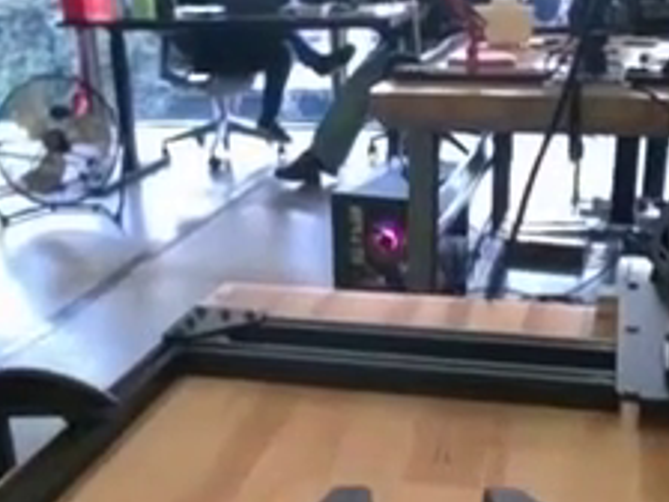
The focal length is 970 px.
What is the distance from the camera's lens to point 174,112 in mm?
4409

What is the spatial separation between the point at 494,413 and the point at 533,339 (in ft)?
0.308

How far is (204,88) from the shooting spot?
4177 mm

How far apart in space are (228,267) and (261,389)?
2.837 m

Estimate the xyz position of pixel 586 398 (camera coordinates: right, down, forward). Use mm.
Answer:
(161, 95, 608)

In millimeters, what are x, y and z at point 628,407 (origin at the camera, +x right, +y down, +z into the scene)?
(181, 97, 585)

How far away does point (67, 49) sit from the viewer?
4.265m

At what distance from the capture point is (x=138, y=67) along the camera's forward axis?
4372 mm

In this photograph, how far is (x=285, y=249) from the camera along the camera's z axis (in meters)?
3.658

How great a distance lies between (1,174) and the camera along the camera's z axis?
4263mm

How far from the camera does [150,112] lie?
4416 millimetres

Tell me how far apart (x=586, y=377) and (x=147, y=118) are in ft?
13.083

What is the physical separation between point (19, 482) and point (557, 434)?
31.2 cm

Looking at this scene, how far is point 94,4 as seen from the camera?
161.35 inches

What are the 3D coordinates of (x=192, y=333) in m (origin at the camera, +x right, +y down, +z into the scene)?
(-0.103, 0.061, 0.706)

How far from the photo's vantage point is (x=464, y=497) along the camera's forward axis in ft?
1.682
